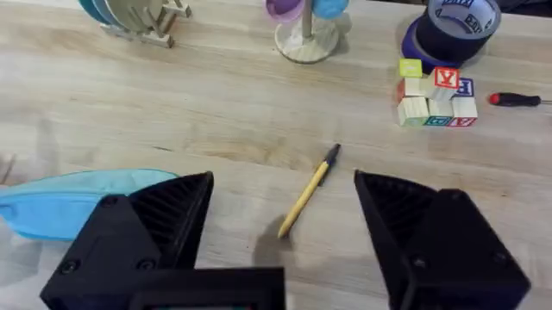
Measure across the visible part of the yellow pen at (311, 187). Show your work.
True size ≈ 14.7 cm
Endpoints: (279, 238), (339, 144)
Size in the image = sqrt((339 - 279)^2 + (238 - 144)^2) = 112 px
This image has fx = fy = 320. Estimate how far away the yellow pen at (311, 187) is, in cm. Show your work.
Distance = focal length * true size / size in the image = 320 * 14.7 / 112 = 42.0 cm
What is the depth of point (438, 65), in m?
0.449
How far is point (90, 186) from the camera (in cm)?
34.5
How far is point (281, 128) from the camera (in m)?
0.451
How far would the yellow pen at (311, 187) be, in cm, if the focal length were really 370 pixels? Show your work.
Distance = focal length * true size / size in the image = 370 * 14.7 / 112 = 48.6 cm
